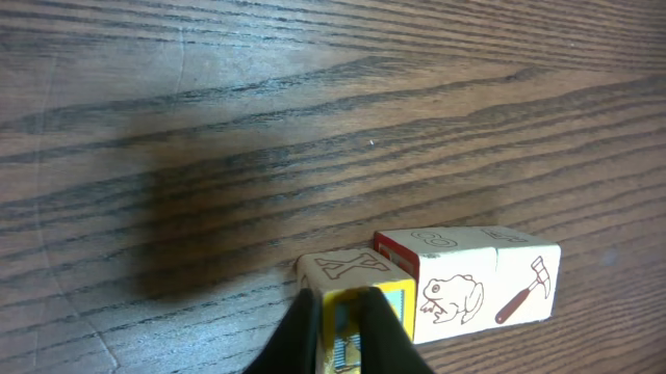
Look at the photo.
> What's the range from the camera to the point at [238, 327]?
0.116 metres
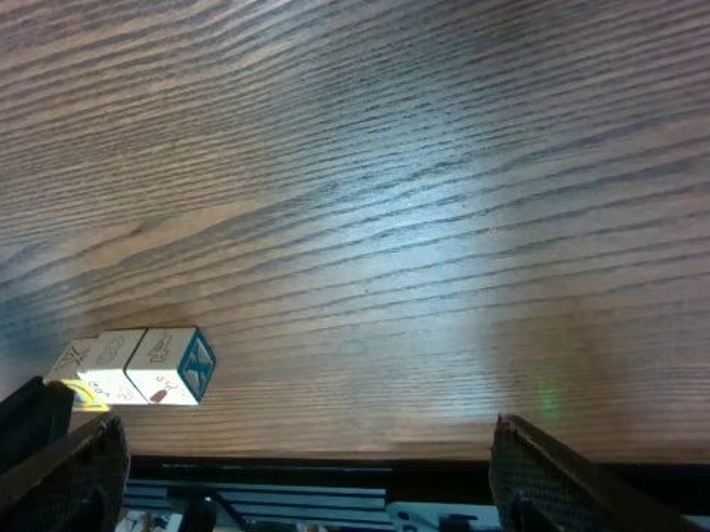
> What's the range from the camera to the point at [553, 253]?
0.189 metres
